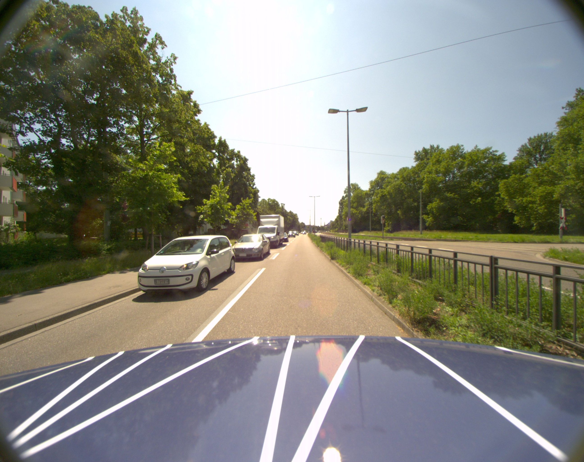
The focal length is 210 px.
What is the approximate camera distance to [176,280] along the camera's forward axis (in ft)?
16.0

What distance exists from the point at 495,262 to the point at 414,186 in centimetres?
6100

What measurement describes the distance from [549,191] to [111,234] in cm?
5511

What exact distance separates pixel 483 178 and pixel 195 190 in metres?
69.5

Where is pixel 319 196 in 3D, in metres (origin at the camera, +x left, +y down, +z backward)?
(-5.55, -7.68, -42.71)

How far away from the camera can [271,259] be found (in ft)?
40.0

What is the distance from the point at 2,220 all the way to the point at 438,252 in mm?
39119

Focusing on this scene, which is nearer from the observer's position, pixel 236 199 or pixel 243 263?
pixel 243 263

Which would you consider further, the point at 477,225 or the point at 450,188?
the point at 450,188

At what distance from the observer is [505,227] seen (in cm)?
4701

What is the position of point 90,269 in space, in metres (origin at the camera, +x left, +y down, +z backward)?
(7.16, 1.29, -7.24)

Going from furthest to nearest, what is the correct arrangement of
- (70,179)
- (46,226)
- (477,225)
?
(46,226) → (477,225) → (70,179)

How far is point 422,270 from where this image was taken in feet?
16.0

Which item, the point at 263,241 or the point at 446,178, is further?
the point at 446,178

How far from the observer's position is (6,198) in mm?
21976

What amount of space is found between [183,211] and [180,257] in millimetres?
19471

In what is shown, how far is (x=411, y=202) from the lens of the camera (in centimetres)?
5883

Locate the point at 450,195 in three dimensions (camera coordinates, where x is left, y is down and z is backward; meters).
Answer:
(-38.67, -9.33, -50.22)

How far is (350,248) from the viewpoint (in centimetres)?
1080

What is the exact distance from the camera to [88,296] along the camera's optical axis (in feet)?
17.3

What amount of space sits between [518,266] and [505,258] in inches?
114

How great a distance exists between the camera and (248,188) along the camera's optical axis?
38.9 m

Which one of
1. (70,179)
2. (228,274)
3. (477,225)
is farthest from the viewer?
(477,225)
